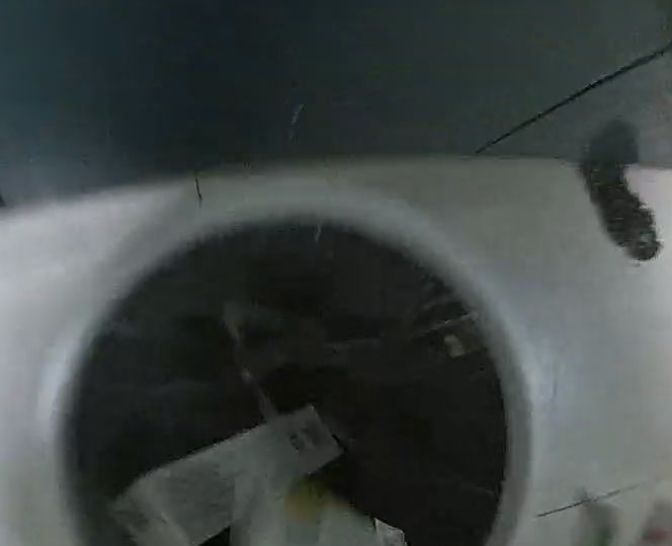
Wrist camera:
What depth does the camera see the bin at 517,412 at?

approximately 31.1 cm

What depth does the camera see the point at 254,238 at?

approximately 33.5 cm

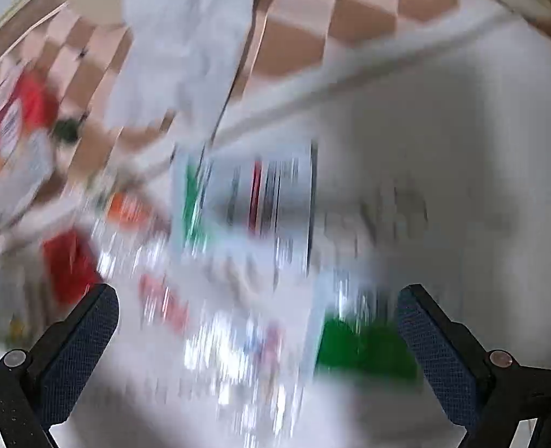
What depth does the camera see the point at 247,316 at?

approximately 18.9 cm

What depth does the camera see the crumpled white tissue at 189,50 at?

approximately 22.4 cm

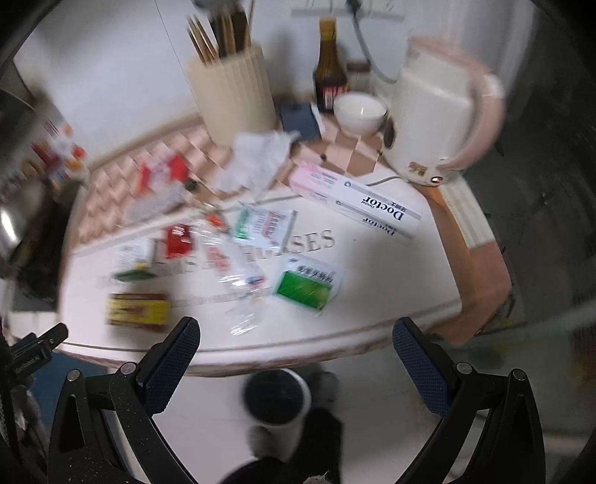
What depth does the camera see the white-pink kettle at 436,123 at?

approximately 23.4 cm

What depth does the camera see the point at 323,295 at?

approximately 29.3 cm

